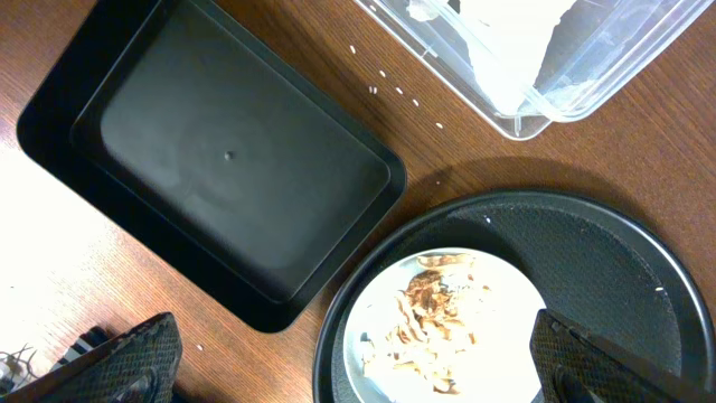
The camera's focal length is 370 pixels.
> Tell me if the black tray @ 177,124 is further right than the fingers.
No
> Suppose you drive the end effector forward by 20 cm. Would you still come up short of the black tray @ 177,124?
Yes
